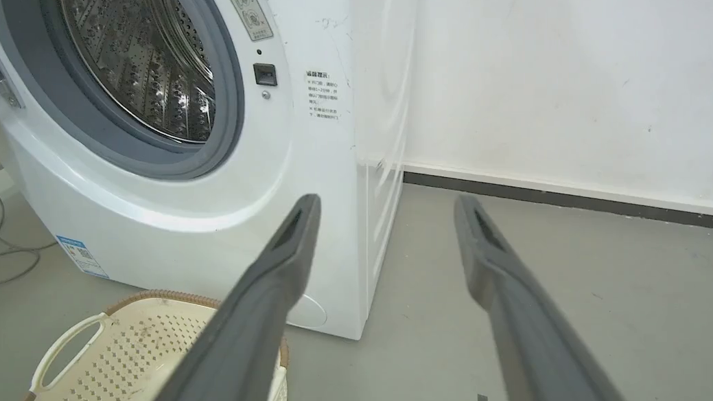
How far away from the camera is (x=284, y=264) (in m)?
0.084

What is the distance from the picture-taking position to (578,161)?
2.637 ft

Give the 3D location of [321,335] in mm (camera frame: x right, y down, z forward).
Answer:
(-65, 250, 643)

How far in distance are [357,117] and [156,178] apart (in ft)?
1.121

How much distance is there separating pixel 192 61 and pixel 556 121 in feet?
2.586

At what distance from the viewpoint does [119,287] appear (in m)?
0.749

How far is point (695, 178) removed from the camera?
754 mm

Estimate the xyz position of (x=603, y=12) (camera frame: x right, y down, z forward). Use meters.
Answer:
(0.492, -0.375, 0.609)

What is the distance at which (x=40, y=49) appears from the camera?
1.501 feet

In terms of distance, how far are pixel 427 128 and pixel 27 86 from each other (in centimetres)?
75.1

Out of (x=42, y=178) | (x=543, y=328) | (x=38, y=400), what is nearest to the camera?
(x=543, y=328)

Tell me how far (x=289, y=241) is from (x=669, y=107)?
3.108 ft

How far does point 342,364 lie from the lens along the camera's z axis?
602 mm

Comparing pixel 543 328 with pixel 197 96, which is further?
pixel 197 96

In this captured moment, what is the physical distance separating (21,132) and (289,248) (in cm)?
65.7

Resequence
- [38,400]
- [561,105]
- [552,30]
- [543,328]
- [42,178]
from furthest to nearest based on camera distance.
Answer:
[561,105]
[552,30]
[42,178]
[38,400]
[543,328]

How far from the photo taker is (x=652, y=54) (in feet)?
2.054

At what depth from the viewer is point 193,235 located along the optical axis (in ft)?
1.740

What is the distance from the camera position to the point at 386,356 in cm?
60.8

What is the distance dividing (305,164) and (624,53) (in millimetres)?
720

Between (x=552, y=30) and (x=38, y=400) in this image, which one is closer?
(x=38, y=400)

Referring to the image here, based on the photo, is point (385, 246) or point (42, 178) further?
point (385, 246)

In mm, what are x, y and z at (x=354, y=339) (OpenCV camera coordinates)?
(-4, 244, 603)
